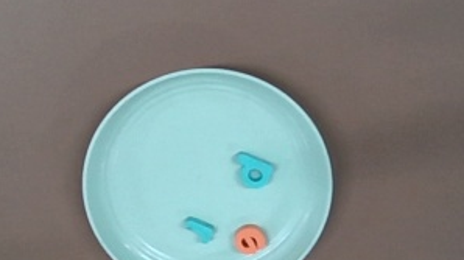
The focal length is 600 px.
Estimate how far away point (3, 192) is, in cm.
50.8
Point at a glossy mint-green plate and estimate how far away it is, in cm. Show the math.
Position in the image: (161, 168)
Opposite edges: (83, 184), (330, 184)
Span in the image = 330 - 83 = 247 px
Real span ≈ 19.7 cm
Distance from the camera = focal length × real span / span in the image = 600 × 19.7 / 247 = 47.9 cm
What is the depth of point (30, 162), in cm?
49.7
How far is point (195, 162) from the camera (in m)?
0.493
